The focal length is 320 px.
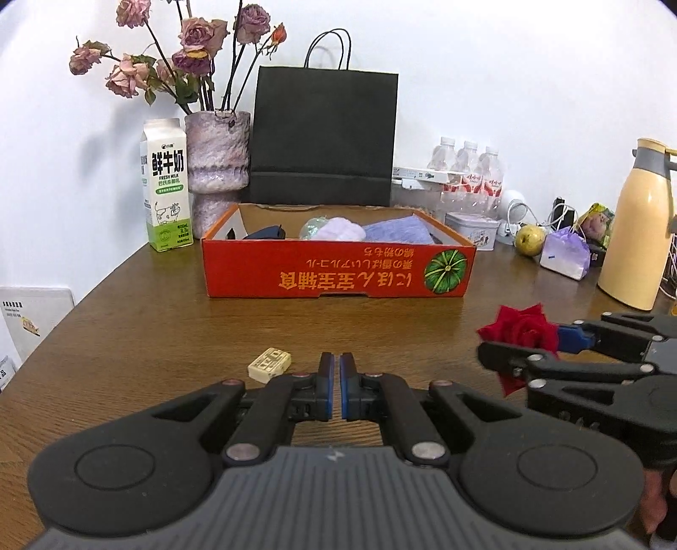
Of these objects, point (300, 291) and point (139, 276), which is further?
point (139, 276)

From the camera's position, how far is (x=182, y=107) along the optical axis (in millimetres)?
444

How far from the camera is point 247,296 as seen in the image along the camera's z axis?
1.160ft

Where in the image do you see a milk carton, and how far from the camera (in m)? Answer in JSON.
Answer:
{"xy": [165, 191], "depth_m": 0.461}

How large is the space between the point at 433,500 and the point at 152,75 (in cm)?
63.3

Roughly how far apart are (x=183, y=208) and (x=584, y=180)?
1.078 m

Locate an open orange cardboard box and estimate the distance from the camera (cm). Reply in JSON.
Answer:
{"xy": [339, 275], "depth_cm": 35.5}

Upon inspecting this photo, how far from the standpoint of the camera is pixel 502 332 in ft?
0.593

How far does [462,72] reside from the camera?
57.3 centimetres

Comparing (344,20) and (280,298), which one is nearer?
(280,298)

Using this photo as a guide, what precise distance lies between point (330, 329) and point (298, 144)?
0.356 metres

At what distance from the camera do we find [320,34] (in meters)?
0.512

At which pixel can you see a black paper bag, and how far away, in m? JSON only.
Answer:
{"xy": [324, 136], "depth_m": 0.509}

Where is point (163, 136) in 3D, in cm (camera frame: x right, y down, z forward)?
(-28.9, -24.3, 42.9)

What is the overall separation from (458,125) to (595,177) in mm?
553

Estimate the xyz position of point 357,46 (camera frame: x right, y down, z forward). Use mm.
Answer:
(43, -502, 533)

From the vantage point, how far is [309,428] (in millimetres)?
194

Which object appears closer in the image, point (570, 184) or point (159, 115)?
point (159, 115)

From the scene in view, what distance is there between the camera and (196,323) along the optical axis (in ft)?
0.981

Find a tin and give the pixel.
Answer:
(470, 231)

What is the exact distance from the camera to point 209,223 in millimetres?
540

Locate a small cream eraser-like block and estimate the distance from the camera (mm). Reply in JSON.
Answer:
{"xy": [270, 365], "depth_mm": 233}

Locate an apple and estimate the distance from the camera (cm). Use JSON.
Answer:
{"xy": [529, 239], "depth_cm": 57.2}
